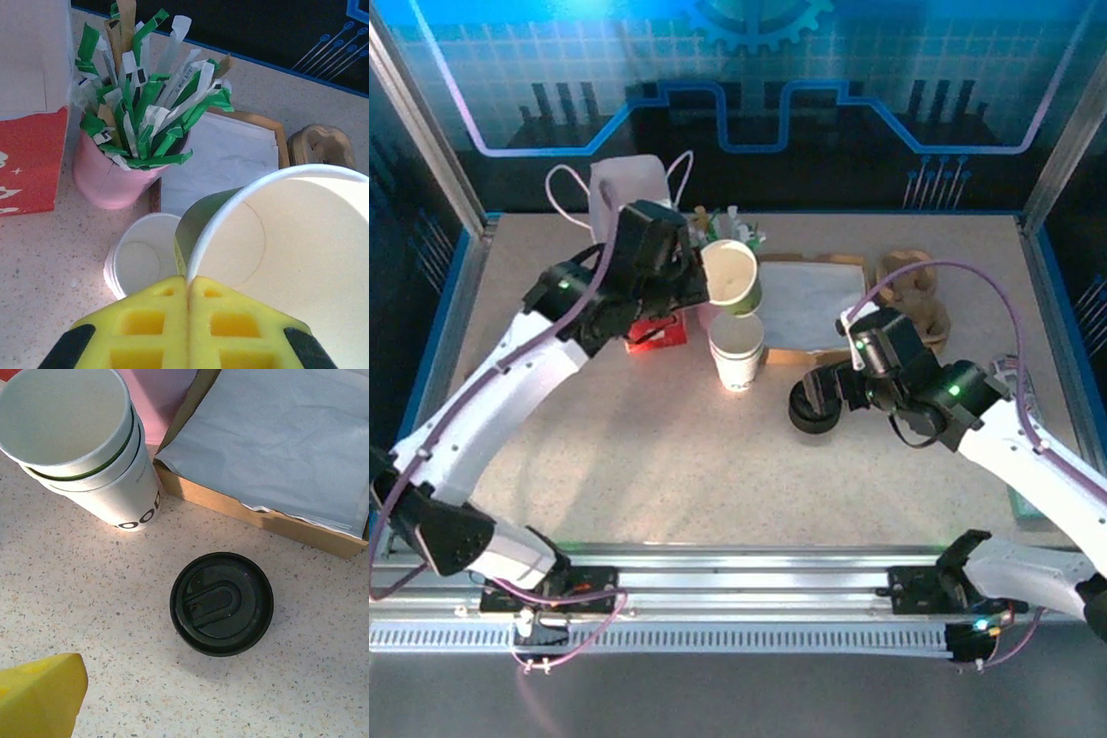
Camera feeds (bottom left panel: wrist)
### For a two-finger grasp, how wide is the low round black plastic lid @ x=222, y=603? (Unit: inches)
I'd estimate 3.4 in.

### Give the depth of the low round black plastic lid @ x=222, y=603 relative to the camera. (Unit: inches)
It's about 9.8 in away.

